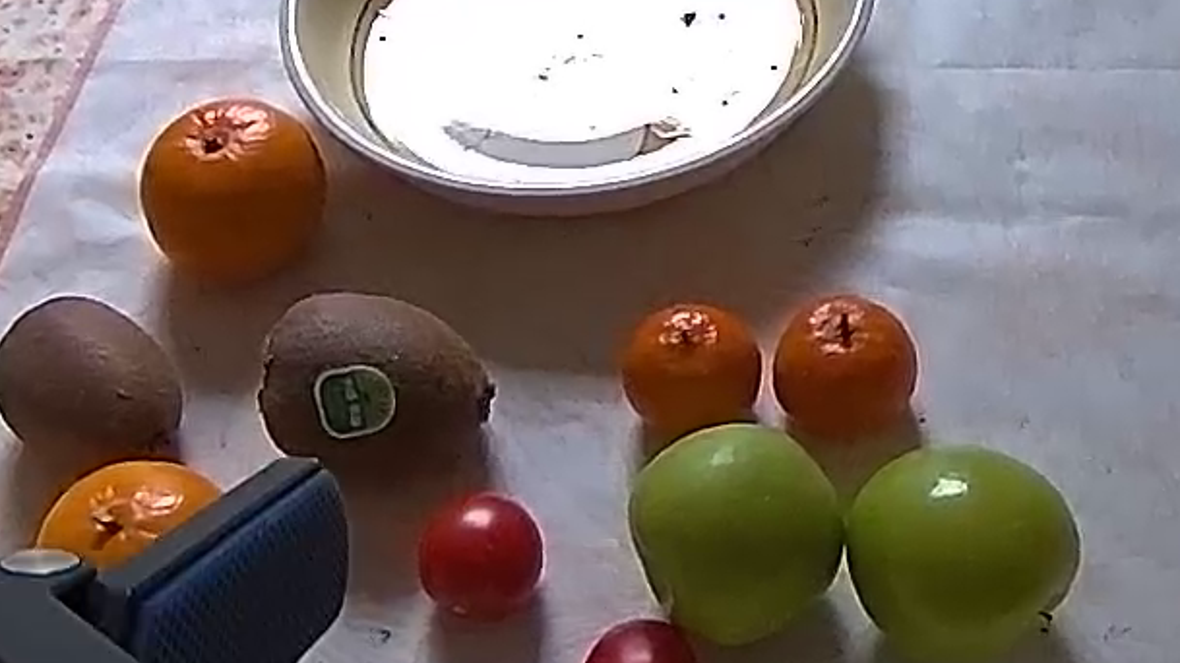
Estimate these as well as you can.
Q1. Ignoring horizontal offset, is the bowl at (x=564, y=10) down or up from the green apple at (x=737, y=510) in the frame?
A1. up

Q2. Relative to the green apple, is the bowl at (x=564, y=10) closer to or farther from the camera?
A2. farther

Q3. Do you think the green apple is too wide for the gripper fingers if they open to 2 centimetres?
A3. yes

